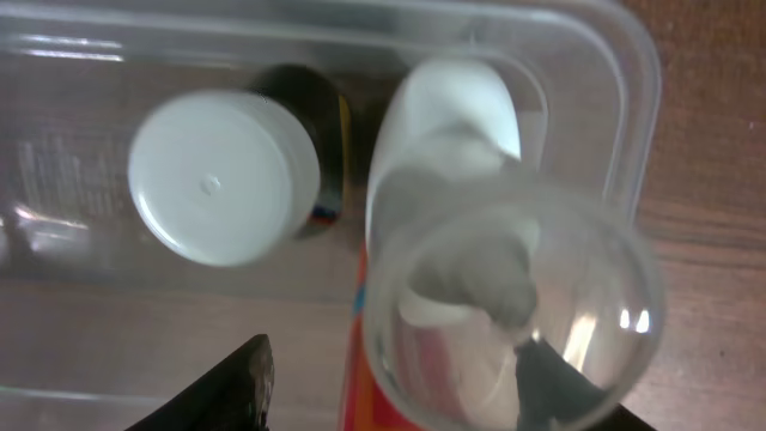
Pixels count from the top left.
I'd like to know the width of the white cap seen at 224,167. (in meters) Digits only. 0.032
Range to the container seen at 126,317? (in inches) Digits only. 8.0
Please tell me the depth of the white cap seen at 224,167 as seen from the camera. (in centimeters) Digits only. 6.3
